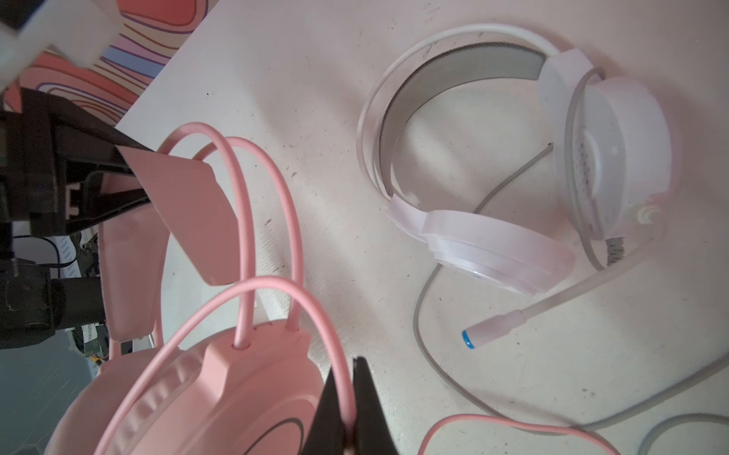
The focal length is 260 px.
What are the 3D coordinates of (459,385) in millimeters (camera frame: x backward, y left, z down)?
(-233, -101, 136)

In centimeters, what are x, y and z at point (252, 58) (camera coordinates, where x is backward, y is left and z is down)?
(-35.9, 13.6, -22.1)

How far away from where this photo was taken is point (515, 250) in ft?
0.483

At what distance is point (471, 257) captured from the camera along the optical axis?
0.534ft

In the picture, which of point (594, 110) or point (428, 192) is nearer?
point (594, 110)

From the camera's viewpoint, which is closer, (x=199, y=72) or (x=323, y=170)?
(x=323, y=170)

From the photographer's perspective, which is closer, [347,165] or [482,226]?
[482,226]

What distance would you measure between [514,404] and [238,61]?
497mm

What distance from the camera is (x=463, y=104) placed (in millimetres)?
262

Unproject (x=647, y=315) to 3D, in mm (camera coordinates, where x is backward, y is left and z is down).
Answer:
(-199, -232, 65)

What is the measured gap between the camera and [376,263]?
0.271 meters

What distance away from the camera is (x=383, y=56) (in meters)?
0.296

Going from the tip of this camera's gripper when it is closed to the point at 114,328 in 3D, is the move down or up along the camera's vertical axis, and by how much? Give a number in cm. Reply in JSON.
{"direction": "down", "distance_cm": 2.0}

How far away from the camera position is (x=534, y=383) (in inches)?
8.52

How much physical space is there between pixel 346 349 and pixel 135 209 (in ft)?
0.725

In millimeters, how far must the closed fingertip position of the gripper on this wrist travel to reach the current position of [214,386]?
49

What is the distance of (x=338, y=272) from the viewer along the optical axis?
283mm

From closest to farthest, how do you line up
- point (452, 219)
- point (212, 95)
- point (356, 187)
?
point (452, 219) < point (356, 187) < point (212, 95)

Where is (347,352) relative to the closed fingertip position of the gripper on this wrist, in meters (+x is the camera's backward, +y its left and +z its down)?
(-0.175, 0.001, 0.074)

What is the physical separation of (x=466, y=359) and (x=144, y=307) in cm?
27.5

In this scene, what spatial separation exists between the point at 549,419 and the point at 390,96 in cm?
32.0

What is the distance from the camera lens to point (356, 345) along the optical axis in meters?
0.267

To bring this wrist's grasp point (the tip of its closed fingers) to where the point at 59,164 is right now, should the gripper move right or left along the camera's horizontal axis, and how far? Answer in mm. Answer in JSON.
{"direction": "left", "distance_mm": 152}

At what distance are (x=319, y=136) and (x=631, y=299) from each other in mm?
324

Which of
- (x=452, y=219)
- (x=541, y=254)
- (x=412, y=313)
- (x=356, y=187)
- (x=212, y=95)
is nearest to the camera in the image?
(x=541, y=254)

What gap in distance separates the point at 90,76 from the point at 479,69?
0.599 m

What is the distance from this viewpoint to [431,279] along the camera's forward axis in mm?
250
